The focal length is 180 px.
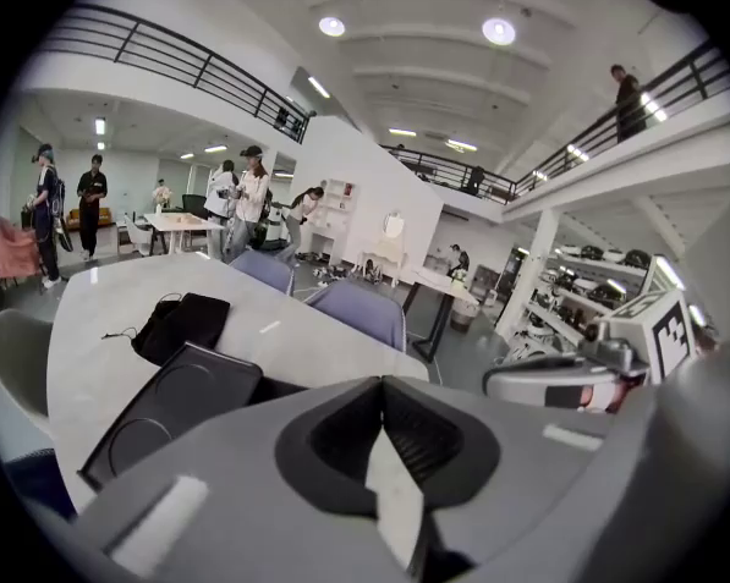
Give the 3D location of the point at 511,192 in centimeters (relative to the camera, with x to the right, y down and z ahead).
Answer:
(382.4, -261.9, 365.7)

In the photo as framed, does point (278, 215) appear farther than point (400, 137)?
No

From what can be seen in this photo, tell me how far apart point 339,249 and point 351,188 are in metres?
1.35

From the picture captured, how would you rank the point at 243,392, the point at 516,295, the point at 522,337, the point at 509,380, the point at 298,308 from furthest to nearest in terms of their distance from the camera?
the point at 516,295
the point at 522,337
the point at 298,308
the point at 243,392
the point at 509,380

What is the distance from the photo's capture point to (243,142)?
9.270ft

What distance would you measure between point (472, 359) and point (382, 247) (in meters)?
2.62

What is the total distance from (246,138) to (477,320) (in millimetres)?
5845

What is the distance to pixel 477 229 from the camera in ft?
14.05

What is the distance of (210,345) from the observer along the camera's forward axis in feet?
1.04

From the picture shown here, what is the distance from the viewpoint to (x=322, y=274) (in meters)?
3.15

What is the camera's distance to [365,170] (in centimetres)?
351.8

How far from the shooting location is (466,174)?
3925 mm

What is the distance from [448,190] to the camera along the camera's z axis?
414.4 cm

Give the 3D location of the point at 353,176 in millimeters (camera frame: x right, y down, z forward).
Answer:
(-258, -2473, 3584)

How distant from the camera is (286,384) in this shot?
0.25 metres

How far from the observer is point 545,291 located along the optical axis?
6.853 feet

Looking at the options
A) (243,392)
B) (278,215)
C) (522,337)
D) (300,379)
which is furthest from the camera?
(278,215)

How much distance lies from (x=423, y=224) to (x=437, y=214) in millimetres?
376

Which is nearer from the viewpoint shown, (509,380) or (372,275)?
(509,380)

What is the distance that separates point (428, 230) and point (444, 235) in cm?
120.1

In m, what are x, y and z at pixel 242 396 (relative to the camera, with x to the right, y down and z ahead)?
(-0.158, 0.134, 0.196)

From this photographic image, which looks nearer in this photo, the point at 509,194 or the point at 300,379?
the point at 300,379

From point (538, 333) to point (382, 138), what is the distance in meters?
5.66
